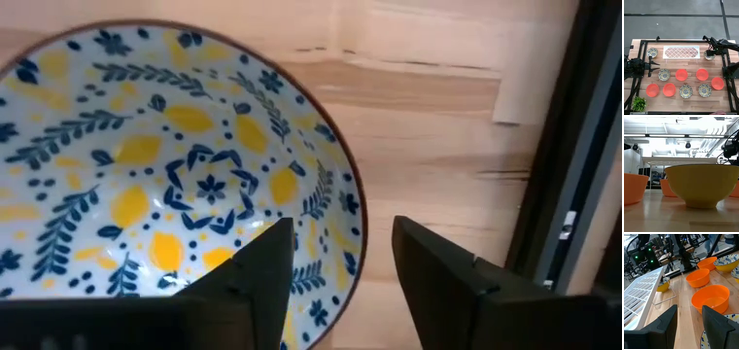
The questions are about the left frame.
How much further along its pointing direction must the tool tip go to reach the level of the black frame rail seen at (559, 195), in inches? That'd be 1.6in.
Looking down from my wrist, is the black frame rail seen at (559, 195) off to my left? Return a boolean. False
